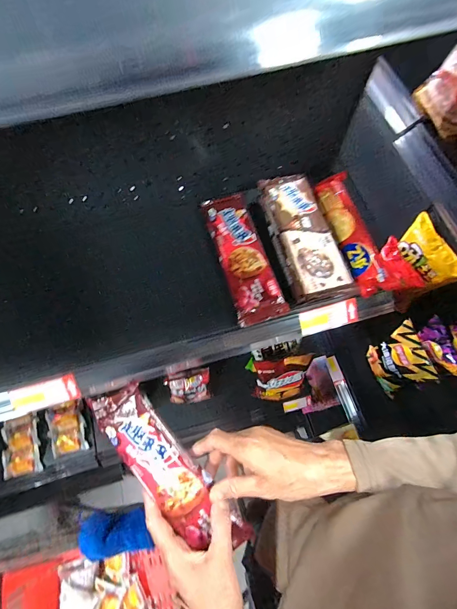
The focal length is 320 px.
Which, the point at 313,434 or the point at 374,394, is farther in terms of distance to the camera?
the point at 313,434

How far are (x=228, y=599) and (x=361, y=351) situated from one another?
0.885m

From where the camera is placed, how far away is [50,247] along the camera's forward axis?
0.677 metres

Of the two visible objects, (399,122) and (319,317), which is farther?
(399,122)

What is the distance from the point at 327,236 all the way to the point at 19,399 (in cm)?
49.8

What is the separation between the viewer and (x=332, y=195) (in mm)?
523

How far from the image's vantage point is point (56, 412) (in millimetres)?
932

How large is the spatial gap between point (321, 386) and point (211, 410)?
0.484 m

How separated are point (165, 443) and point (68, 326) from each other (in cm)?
47.4

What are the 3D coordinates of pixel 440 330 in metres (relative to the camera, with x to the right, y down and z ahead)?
(0.555, 0.068, 0.880)

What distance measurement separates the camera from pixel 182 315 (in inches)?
36.03

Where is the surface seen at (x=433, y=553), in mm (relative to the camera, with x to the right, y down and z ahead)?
(149, 181, 241)

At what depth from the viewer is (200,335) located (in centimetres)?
92.9

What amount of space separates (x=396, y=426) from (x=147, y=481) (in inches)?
36.50

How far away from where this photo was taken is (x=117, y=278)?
0.818m

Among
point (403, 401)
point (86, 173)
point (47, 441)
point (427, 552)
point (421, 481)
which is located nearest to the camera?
point (427, 552)

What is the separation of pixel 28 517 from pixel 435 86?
170.8 cm

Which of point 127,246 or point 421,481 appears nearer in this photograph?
point 421,481

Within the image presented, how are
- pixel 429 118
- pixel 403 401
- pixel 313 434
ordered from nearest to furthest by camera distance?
pixel 429 118 → pixel 403 401 → pixel 313 434

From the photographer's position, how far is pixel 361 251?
1.621 feet

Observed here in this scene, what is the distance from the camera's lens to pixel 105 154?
700 mm

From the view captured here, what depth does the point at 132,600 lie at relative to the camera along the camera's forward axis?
0.745m

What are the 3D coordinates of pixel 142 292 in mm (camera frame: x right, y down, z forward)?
(-236, -32, 866)
